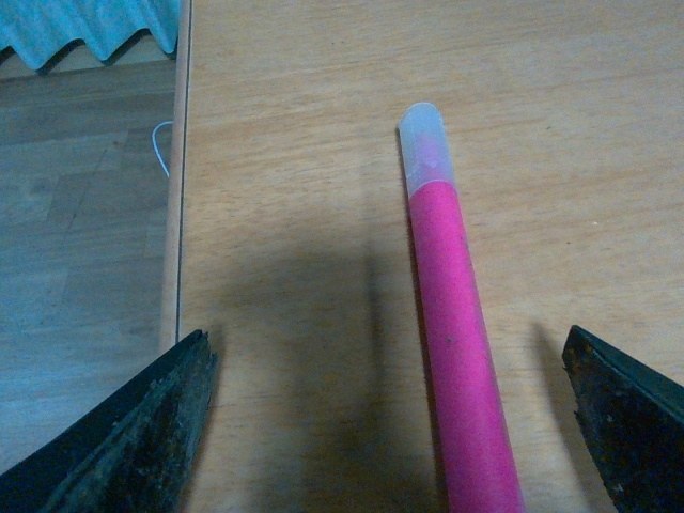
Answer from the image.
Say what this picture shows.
A pink, marker-like stick with a translucent end rests on a wooden surface between two dark gripper fingers.
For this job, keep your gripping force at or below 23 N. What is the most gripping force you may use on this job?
I may use at most 23 N of gripping force.
Give the horizontal offset in the image from the fingertips to the marker located at (454, 342). Give it in m. Roughly is fine. Leave out the unit. Use signs: + is right.
0.02
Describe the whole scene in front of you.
A slim bright pink, marker-like stick with a translucent whitish end lies on a light brown wood-grain surface between your two dark gripper fingers. To the left, past the edge of that surface, is a greyish wood-look area with a thin pale blue strand near the edge. Some wavy teal material shows in the top left corner.
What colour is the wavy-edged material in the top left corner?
Teal blue
